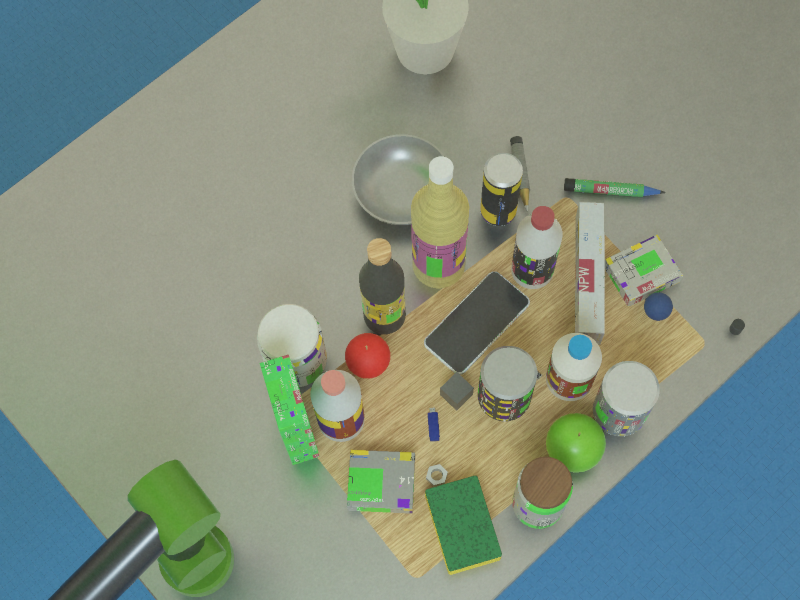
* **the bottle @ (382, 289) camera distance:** 1.66 m
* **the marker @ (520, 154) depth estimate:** 1.88 m
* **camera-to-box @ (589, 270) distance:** 1.78 m
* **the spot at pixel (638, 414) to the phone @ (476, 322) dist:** 0.28 m
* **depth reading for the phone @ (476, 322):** 1.79 m
